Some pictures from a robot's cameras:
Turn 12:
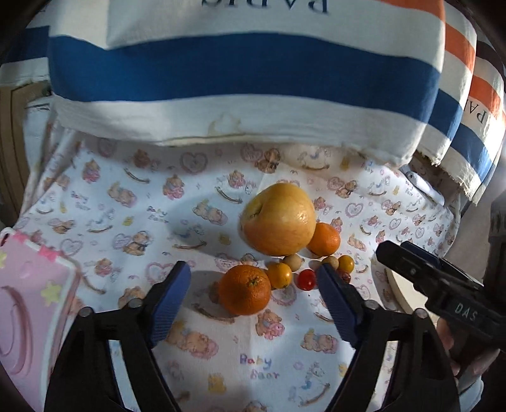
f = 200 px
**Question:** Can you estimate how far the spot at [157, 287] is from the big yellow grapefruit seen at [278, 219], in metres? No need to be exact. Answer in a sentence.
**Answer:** The distance of the big yellow grapefruit seen at [278, 219] from the spot at [157, 287] is about 0.13 m.

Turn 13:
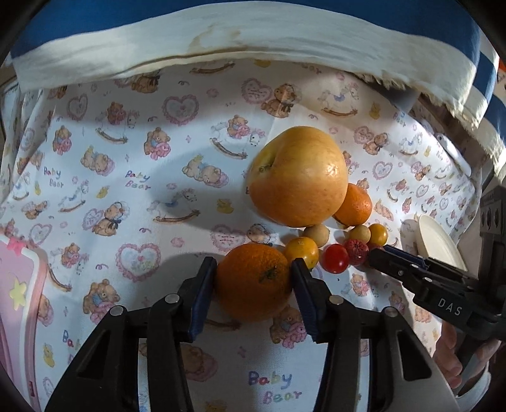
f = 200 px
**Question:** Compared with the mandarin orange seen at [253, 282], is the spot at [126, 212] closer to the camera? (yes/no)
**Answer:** No

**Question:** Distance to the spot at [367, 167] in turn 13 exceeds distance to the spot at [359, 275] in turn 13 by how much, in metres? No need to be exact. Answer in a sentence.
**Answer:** With the spot at [359, 275] in turn 13 set to zero depth, the spot at [367, 167] in turn 13 sits at 0.06 m.

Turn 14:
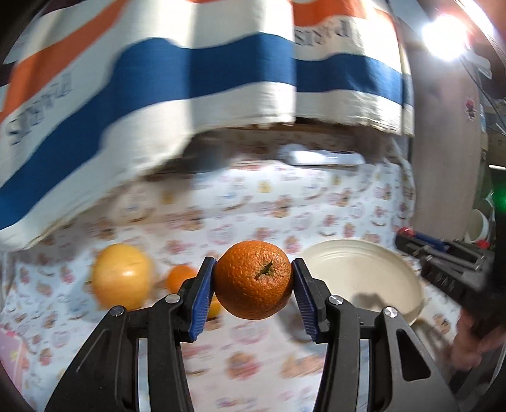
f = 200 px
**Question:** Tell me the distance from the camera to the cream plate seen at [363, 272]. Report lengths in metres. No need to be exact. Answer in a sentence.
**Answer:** The photo places the cream plate seen at [363, 272] at a depth of 0.25 m.

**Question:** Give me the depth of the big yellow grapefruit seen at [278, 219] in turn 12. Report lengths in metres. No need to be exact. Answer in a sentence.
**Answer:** From the lens, the big yellow grapefruit seen at [278, 219] in turn 12 is about 0.19 m away.

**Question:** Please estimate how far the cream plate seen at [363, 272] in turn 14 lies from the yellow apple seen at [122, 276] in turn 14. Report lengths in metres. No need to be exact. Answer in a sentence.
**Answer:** Measured in 3D, the distance from the cream plate seen at [363, 272] in turn 14 to the yellow apple seen at [122, 276] in turn 14 is 0.32 m.

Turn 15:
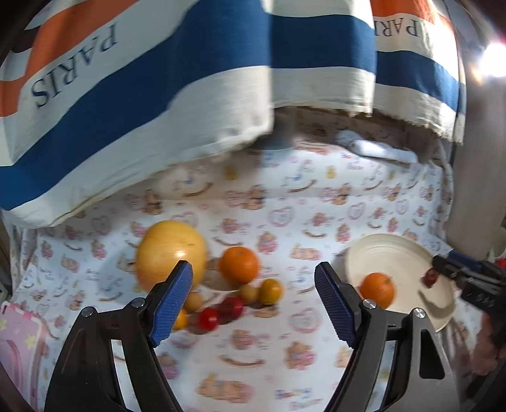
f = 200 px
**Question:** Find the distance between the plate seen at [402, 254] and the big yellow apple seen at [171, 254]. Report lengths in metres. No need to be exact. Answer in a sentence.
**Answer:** In the real scene, the plate seen at [402, 254] and the big yellow apple seen at [171, 254] are separated by 0.35 m, point to point.

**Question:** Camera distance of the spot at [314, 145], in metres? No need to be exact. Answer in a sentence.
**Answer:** From where the picture was taken, the spot at [314, 145] is about 0.27 m away.

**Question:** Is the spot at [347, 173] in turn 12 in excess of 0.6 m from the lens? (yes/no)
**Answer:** No

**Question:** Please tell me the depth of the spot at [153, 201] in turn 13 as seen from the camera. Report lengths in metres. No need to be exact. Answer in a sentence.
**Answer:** In camera coordinates, the spot at [153, 201] in turn 13 has a depth of 0.16 m.

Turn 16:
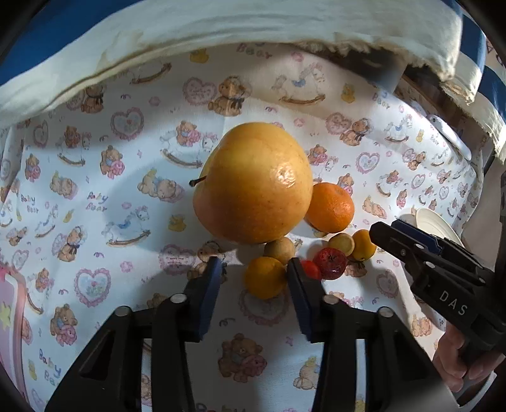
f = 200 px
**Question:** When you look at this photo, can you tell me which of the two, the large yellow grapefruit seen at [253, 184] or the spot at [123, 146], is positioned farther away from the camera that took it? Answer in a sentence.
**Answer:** Between the large yellow grapefruit seen at [253, 184] and the spot at [123, 146], the more distant from the lens is the spot at [123, 146].

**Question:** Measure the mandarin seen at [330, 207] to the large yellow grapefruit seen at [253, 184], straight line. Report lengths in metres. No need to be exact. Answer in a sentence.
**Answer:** The distance from the mandarin seen at [330, 207] to the large yellow grapefruit seen at [253, 184] is 0.09 m.

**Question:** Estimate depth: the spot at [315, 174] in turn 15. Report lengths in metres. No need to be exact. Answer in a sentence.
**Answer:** Relative to the camera, the spot at [315, 174] in turn 15 sits at a depth of 0.24 m.

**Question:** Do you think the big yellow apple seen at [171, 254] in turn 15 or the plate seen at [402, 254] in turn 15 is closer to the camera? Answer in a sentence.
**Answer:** Weighing the big yellow apple seen at [171, 254] in turn 15 against the plate seen at [402, 254] in turn 15 for camera distance, the nearer is the big yellow apple.

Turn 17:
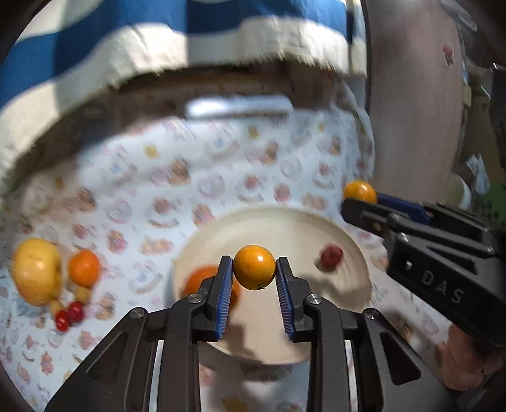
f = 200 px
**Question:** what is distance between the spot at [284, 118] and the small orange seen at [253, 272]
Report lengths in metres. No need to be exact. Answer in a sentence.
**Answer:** Measured in 3D, the distance from the spot at [284, 118] to the small orange seen at [253, 272] is 0.23 m.

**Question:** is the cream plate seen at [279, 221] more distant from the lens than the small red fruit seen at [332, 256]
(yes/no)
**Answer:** Yes

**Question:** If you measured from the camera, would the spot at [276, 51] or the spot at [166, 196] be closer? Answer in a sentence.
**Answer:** Of the spot at [166, 196] and the spot at [276, 51], the one nearer the lens is the spot at [276, 51].

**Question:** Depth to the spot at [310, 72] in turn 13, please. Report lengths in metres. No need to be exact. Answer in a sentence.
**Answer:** Along the camera's viewing axis, the spot at [310, 72] in turn 13 is 0.14 m out.

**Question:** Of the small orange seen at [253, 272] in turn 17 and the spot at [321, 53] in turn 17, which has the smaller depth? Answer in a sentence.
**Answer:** From the camera's viewpoint, the closer of the small orange seen at [253, 272] in turn 17 and the spot at [321, 53] in turn 17 is the small orange seen at [253, 272] in turn 17.

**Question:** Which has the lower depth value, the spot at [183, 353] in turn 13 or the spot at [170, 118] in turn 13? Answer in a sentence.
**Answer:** In the depth comparison of the spot at [183, 353] in turn 13 and the spot at [170, 118] in turn 13, the closer one is the spot at [183, 353] in turn 13.

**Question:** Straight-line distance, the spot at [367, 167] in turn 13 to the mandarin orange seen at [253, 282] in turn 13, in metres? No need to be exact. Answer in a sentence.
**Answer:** The real-world distance between the spot at [367, 167] in turn 13 and the mandarin orange seen at [253, 282] in turn 13 is approximately 0.22 m.

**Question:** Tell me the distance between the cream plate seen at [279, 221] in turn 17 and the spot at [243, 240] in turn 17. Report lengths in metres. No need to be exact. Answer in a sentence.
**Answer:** The 3D distance between the cream plate seen at [279, 221] in turn 17 and the spot at [243, 240] in turn 17 comes to 0.06 m.

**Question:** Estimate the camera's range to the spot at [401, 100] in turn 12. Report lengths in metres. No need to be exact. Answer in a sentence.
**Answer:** The z-distance from the camera to the spot at [401, 100] in turn 12 is 0.11 m.

